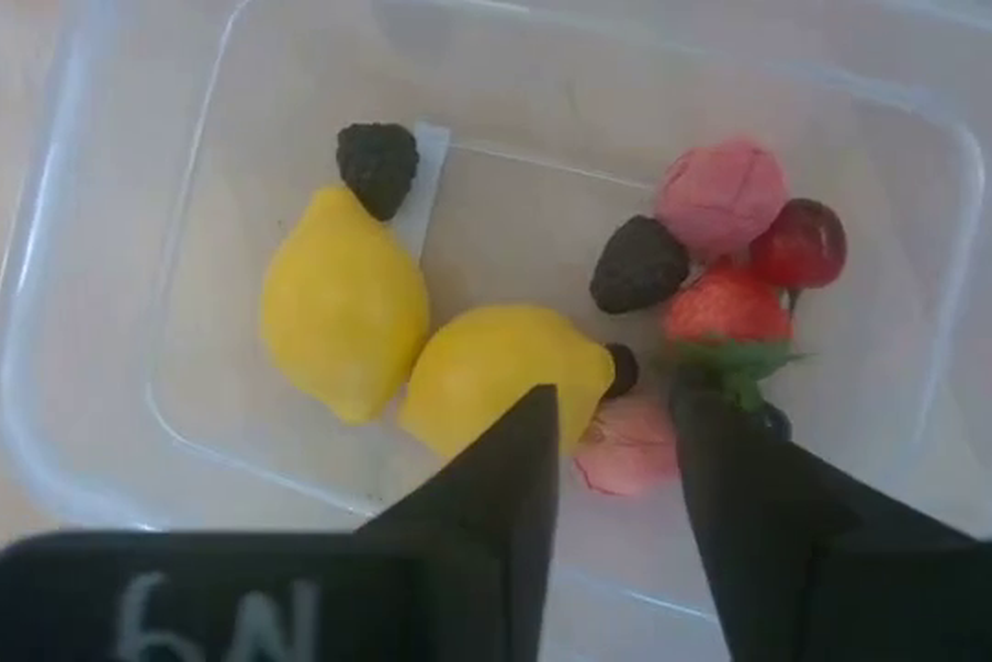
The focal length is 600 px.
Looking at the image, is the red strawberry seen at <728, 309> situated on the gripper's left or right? right
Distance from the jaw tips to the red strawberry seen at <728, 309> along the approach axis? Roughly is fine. approximately 0.03 metres
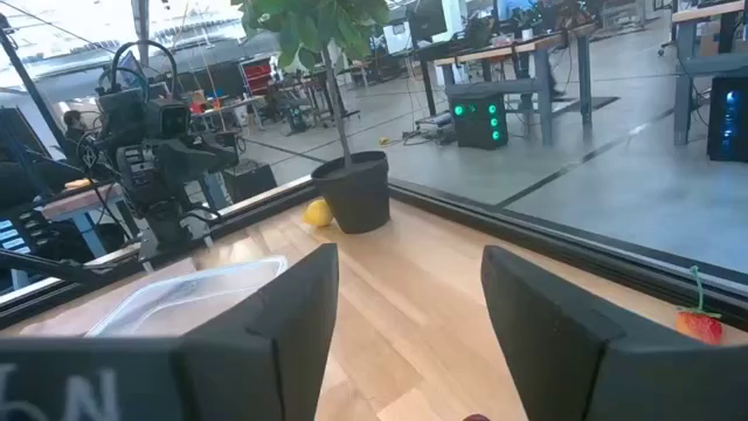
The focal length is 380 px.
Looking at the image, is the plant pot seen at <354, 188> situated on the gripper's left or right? left
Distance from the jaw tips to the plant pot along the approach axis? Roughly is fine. approximately 0.42 metres
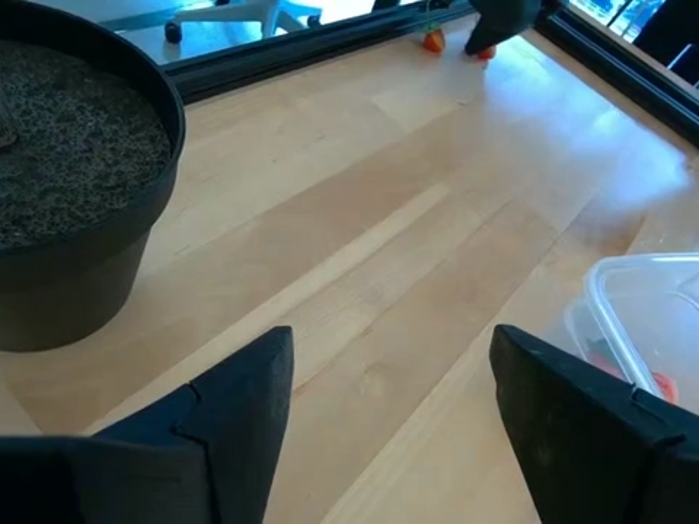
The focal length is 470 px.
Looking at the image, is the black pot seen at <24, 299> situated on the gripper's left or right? left
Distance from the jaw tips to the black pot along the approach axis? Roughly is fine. approximately 0.04 metres
